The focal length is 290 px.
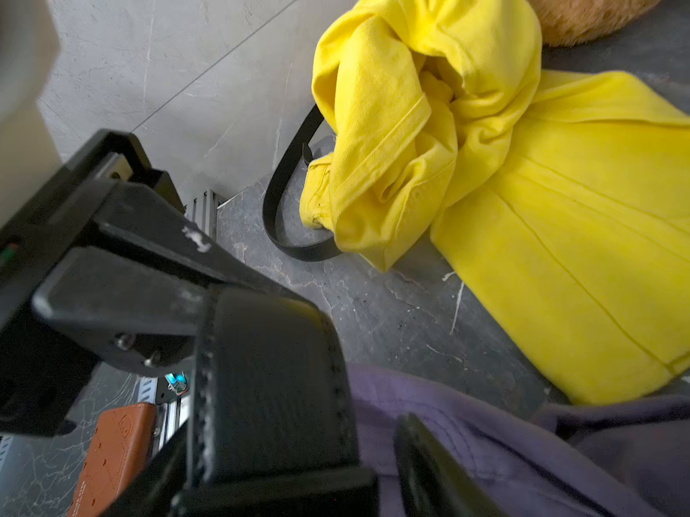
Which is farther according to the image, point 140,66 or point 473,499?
point 140,66

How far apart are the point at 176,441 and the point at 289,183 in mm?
472

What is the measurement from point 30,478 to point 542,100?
34.51 inches

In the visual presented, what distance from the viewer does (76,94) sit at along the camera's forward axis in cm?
42.8

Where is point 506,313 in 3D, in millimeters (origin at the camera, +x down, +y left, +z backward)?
(45, -138, -276)

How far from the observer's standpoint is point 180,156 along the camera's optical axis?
1.813ft

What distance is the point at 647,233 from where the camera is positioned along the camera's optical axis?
0.270 m

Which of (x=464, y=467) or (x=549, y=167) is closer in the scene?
(x=464, y=467)

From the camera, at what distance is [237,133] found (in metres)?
0.556

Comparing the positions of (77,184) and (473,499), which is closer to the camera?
(473,499)

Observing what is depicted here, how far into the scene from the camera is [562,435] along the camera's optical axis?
0.725ft

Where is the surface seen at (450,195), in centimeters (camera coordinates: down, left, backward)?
(-6.3, -10.9, -32.7)

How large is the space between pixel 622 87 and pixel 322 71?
299 mm

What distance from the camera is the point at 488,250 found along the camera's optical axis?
1.007 feet

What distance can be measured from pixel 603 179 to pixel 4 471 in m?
0.932

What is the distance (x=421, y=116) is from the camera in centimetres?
28.3

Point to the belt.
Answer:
[274, 380]

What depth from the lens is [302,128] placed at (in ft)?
1.723
